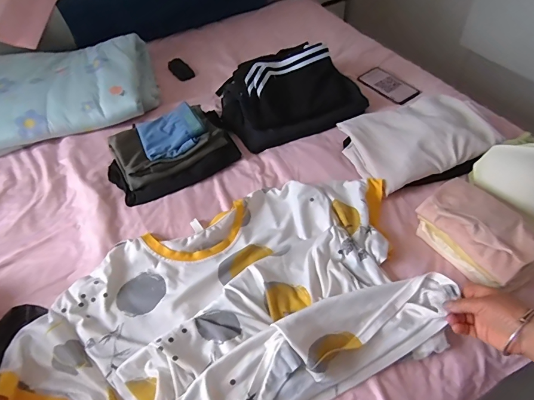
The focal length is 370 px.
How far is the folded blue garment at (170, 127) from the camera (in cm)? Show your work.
Opposite edges: (143, 150), (202, 122)
Actual span ≈ 15.0 cm
Span in the image = √((202 - 143)² + (150 - 122)²) = 65 px
Depth = focal length × actual span / span in the image = 370 × 15.0 / 65 = 85.4 cm
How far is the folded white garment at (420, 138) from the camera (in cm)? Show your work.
Opposite edges: (353, 165), (479, 115)
Actual span ≈ 29.9 cm
Span in the image = √((479 - 353)² + (165 - 115)²) = 136 px
Depth = focal length × actual span / span in the image = 370 × 29.9 / 136 = 81.3 cm
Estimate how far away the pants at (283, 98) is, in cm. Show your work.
Opposite edges: (223, 127), (355, 83)
Actual span ≈ 34.9 cm
Span in the image = √((355 - 223)² + (127 - 83)²) = 139 px
Depth = focal length × actual span / span in the image = 370 × 34.9 / 139 = 92.9 cm
